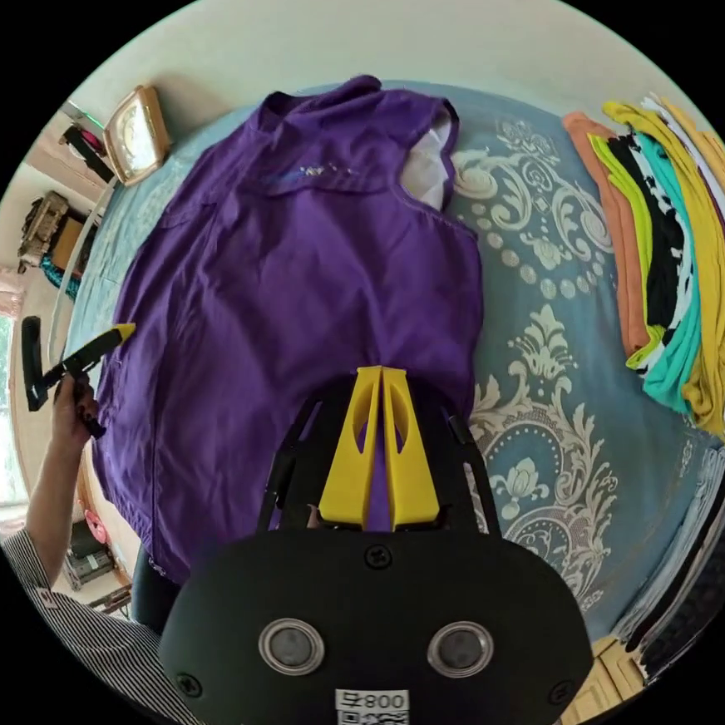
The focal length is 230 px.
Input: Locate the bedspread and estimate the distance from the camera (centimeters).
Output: (551, 321), 13.7 centimeters
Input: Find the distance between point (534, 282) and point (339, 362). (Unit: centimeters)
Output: 15.8 centimeters
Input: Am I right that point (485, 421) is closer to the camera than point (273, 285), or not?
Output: Yes
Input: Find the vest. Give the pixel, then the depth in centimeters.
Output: (293, 271), 17.1 centimeters
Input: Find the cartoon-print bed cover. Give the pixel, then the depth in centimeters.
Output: Cartoon-print bed cover not found
